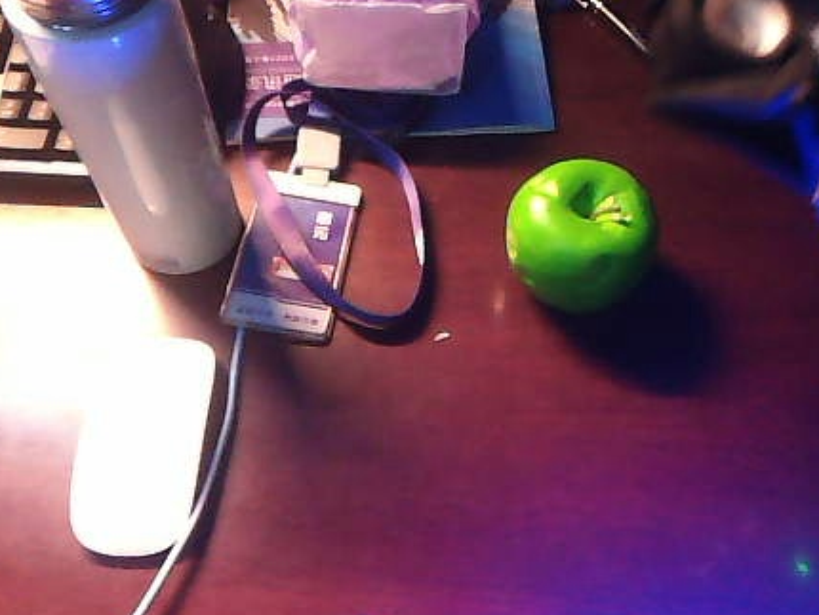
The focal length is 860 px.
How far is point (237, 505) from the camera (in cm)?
42.6
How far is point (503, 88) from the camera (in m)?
0.562
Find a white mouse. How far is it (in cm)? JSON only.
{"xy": [149, 402], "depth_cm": 43.9}
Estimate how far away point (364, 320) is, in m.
0.476
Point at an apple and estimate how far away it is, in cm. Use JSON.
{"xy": [581, 216], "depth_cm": 44.7}
